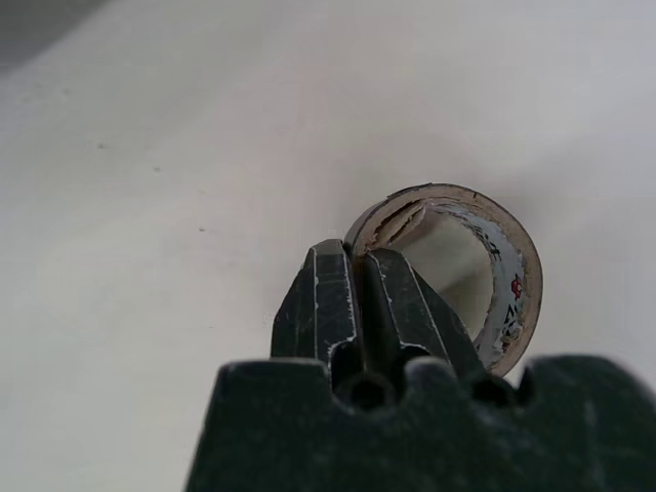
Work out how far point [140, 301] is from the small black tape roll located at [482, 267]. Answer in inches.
~4.5 inches
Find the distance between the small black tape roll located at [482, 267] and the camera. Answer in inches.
~4.9 inches
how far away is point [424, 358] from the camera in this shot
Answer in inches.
~2.5 inches
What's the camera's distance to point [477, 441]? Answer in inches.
~2.0 inches
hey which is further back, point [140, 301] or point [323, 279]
Point [140, 301]
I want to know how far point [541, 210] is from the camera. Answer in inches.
~5.0 inches
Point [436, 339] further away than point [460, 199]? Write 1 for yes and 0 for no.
0
